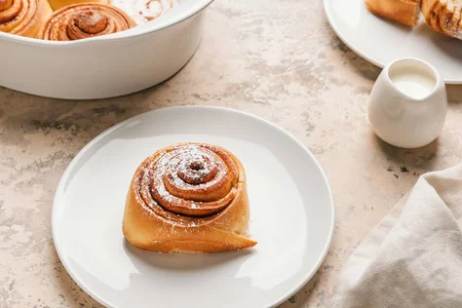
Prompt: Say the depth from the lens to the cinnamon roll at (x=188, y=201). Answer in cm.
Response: 74.6

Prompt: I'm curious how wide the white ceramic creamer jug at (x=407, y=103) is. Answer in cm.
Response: 5.9

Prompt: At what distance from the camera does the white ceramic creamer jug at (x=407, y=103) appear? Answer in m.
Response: 0.802

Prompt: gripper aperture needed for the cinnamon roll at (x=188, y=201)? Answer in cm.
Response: 8.6

